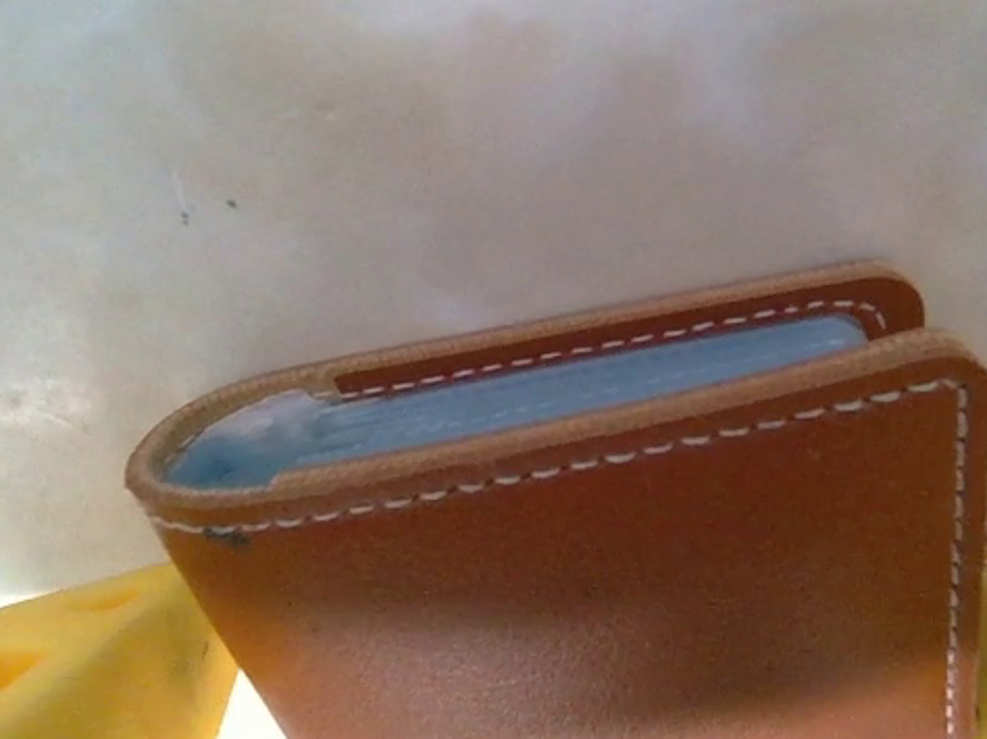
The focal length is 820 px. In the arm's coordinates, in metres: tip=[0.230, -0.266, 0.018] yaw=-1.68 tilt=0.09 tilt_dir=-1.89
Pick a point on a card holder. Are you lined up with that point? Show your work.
Card holder: at (652, 548)
Going straight down, the gripper lands at: (597, 605)
Gap right in the picture ≈ 0.003 m
Gap up in the picture ≈ 0.024 m
Picture right, in the arm's axes = (cos(yaw), sin(yaw)) = (cos(-1.68), sin(-1.68)) = (-0.109, -0.994)
Picture up, in the arm's axes = (-sin(yaw), cos(yaw)) = (0.994, -0.109)
Move = gap right × picture right + gap up × picture up = 0.003 × (-0.109, -0.994) + 0.024 × (0.994, -0.109) = (0.024, -0.006) m
New position = tip + move = (0.230, -0.266) + (0.024, -0.006) = (0.254, -0.272) m
Distance to move = √(0.024² + (-0.006)²) = 0.025 m
Lined up (within 0.02 m)? 0.025 ≥ 0.02, so no
